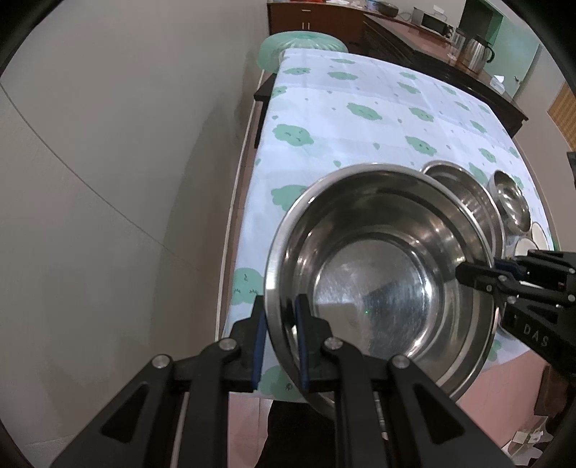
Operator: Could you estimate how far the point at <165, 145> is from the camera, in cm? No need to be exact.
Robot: I'd estimate 44 cm.
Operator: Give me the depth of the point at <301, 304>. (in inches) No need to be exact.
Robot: 4 in from the camera.
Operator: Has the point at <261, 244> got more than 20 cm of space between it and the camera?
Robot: Yep
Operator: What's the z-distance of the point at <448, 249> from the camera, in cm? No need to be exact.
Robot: The camera is 15 cm from the point at <448, 249>.
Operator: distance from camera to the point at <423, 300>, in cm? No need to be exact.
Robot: Roughly 16 cm from the viewpoint.
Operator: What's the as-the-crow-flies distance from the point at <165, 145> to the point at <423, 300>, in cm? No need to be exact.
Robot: approx 57 cm
